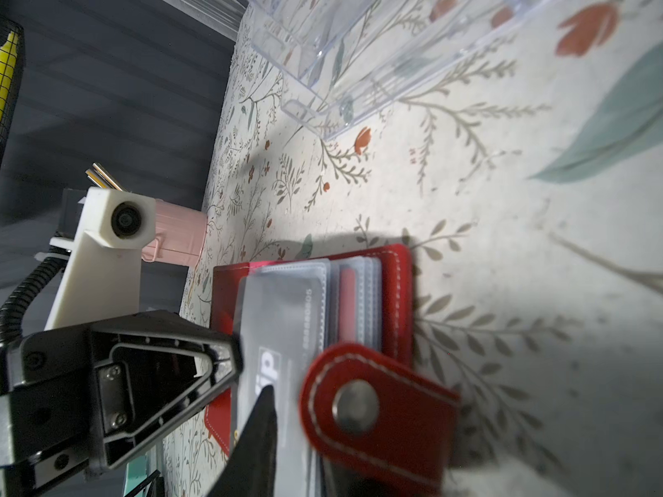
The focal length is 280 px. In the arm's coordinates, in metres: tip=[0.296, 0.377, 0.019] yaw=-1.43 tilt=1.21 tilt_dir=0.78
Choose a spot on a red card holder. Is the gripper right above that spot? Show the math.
Red card holder: pixel (393, 254)
Going straight down, the gripper lands at: (304, 403)
Gap right in the image ≈ 0.037 m
Gap up in the image ≈ 0.041 m
Image right, in the arm's axes = (cos(yaw), sin(yaw)) = (cos(-1.43), sin(-1.43)) = (0.140, -0.990)
Image up, in the arm's axes = (-sin(yaw), cos(yaw)) = (0.990, 0.140)
Move = gap right * image right + gap up * image up = 0.037 * (0.140, -0.990) + 0.041 * (0.990, 0.140) = (0.046, -0.031) m
New position = tip + move = (0.296, 0.377) + (0.046, -0.031) = (0.342, 0.346) m
Length of the move = sqrt(0.046^2 + (-0.031)^2) = 0.055 m
Lined up (within 0.02 m)? 0.055 >= 0.02, so no
